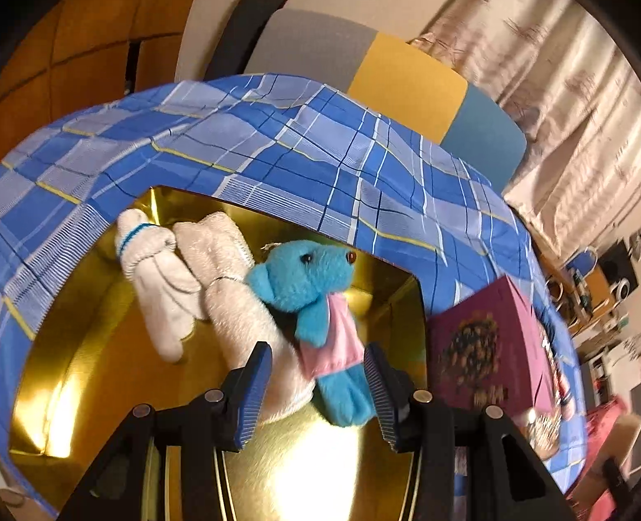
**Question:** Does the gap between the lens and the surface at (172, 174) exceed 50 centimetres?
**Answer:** No.

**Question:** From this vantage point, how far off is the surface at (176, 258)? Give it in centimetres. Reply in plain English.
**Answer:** Its depth is about 18.2 centimetres.

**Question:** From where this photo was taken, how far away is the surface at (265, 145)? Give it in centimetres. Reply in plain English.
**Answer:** Roughly 39.4 centimetres from the viewpoint.

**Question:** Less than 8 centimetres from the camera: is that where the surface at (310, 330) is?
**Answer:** No.

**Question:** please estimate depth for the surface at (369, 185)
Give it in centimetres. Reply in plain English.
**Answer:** That's 40.8 centimetres.

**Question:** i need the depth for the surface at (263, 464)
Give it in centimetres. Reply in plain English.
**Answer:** It's roughly 12.9 centimetres from the lens.

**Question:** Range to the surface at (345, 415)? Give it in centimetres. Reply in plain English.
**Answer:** Roughly 15.2 centimetres.

